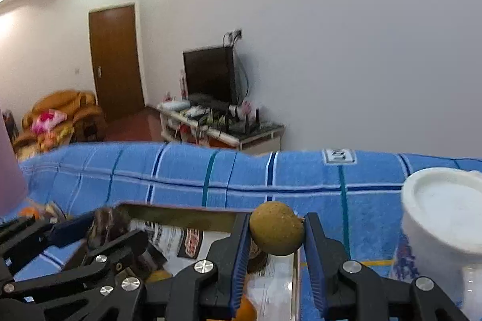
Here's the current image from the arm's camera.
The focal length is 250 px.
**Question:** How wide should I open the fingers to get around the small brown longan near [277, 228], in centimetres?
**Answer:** 2.7 centimetres

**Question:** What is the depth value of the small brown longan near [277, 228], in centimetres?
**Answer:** 10.8 centimetres

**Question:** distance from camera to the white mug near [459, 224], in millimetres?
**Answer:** 122 millimetres

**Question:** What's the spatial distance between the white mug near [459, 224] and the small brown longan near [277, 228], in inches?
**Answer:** 4.8 inches

